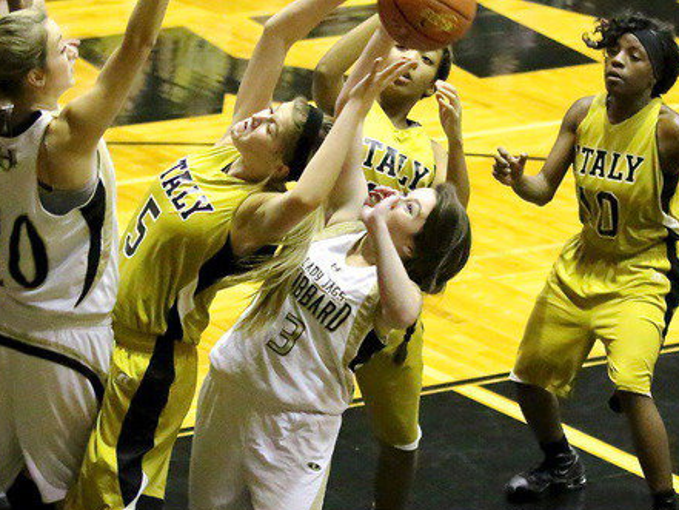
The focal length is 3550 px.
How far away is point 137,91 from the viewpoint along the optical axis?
66.4 feet

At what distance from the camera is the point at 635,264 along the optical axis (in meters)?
11.1

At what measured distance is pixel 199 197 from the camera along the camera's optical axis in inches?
343

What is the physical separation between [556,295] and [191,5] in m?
12.4

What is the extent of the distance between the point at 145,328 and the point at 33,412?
363 mm

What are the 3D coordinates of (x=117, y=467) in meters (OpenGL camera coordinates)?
(-0.54, -0.52, -8.65)

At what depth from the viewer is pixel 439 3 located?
9846 millimetres

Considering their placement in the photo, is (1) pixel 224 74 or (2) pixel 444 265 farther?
(1) pixel 224 74

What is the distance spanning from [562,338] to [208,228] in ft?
8.59

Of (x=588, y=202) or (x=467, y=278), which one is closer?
(x=588, y=202)

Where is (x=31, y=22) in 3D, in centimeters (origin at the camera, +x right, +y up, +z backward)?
(-74, 56, -847)

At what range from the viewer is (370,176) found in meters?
10.3

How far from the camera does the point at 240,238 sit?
858 cm

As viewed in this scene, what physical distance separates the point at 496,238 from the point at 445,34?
6261 millimetres

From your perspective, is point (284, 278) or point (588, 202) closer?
point (284, 278)

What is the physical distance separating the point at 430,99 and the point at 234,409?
37.4 ft

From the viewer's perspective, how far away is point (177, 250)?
8.72 m

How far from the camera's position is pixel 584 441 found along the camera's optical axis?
12291 mm

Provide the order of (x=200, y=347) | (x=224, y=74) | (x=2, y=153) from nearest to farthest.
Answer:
(x=2, y=153) < (x=200, y=347) < (x=224, y=74)

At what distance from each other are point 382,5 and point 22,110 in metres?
1.65

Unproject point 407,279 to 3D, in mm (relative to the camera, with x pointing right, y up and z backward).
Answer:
(164, -59, -8573)

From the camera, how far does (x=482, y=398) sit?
12968mm

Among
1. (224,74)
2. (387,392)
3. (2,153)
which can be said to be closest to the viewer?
(2,153)
